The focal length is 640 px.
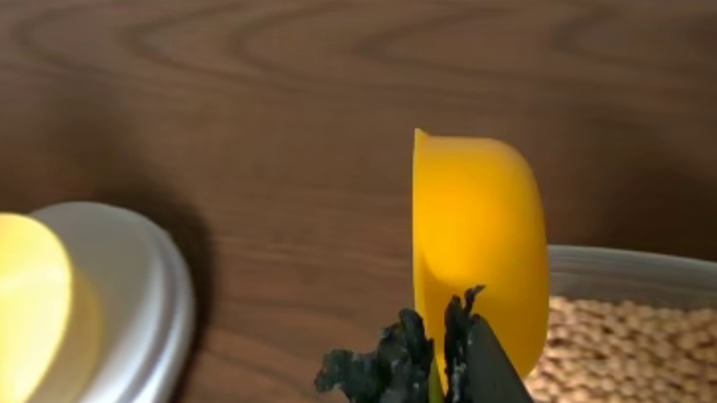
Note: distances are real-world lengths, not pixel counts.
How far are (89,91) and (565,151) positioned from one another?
1.153 feet

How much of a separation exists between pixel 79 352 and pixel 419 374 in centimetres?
27.5

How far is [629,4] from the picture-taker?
0.421 m

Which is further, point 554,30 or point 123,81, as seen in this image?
point 123,81

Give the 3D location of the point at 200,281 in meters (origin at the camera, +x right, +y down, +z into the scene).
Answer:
(-0.092, 0.046, 0.394)

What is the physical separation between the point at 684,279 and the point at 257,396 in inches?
8.69

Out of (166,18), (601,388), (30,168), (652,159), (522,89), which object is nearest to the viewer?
(601,388)

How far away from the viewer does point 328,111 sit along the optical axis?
0.435 metres

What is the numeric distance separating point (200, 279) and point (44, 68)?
25.0 centimetres

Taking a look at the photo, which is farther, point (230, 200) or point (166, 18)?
point (166, 18)

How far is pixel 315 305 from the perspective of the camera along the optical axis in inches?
14.56

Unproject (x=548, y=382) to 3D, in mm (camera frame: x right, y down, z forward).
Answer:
(80, 75, 269)

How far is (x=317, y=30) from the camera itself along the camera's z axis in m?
0.474

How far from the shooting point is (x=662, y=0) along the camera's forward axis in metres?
0.416

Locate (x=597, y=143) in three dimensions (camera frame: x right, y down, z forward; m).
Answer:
(0.145, -0.035, 0.376)

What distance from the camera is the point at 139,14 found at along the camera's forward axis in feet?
1.733

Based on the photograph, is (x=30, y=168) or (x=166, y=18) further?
(x=166, y=18)

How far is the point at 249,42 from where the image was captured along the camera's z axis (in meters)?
0.483

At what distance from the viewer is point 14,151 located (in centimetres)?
48.4

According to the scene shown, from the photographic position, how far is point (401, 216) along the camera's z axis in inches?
15.12

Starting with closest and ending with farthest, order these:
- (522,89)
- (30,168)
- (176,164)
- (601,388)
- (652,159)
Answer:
(601,388), (652,159), (522,89), (176,164), (30,168)

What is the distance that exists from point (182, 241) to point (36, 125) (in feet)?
0.565

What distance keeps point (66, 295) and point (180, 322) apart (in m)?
0.067
